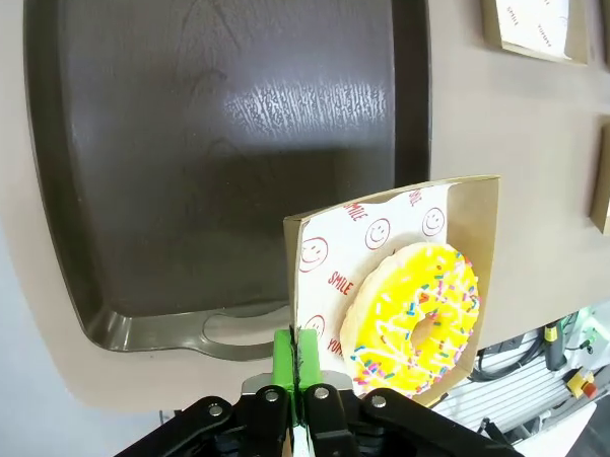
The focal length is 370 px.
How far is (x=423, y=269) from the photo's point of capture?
0.175 metres

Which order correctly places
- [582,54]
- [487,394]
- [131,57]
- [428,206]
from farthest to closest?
[487,394]
[582,54]
[131,57]
[428,206]

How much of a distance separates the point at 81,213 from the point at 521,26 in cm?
41.9

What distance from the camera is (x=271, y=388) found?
10.2 centimetres

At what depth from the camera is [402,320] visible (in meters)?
0.175

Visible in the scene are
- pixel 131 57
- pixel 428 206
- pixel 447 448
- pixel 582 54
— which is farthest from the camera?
pixel 582 54

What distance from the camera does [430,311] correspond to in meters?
0.184

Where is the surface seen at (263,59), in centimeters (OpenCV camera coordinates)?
(-2.9, -12.0, 24.1)

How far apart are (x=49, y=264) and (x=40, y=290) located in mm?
29

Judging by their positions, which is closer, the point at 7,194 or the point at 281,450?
the point at 281,450

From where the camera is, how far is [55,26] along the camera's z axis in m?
0.194

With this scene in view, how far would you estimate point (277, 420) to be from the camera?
0.287 ft

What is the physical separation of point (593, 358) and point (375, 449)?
3.052 ft

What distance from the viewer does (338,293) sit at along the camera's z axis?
0.173 metres

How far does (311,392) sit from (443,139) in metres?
0.260

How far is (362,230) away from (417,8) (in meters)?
0.183

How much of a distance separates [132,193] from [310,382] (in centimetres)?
20.8

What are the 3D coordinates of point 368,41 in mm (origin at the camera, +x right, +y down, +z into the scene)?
(48, -142, 251)

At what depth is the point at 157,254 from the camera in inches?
10.75

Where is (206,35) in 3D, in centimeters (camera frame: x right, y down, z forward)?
(-6.9, -13.5, 22.7)

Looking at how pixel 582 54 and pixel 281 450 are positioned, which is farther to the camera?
pixel 582 54

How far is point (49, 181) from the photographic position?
0.223 meters

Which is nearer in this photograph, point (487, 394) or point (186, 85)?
point (186, 85)
